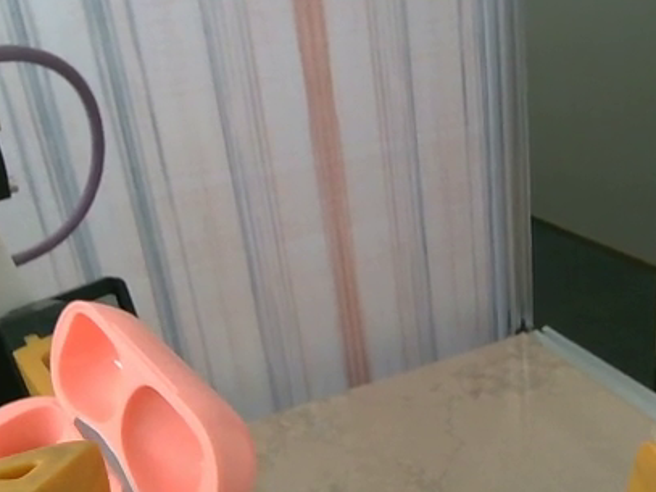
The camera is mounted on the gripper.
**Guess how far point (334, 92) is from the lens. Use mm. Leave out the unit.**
766

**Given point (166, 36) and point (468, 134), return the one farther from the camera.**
point (468, 134)

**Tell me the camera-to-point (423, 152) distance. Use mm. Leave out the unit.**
823

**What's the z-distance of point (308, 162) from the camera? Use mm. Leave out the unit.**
780

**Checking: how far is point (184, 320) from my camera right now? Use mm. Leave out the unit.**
785

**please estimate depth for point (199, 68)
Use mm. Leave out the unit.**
711

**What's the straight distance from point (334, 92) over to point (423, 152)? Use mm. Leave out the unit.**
144

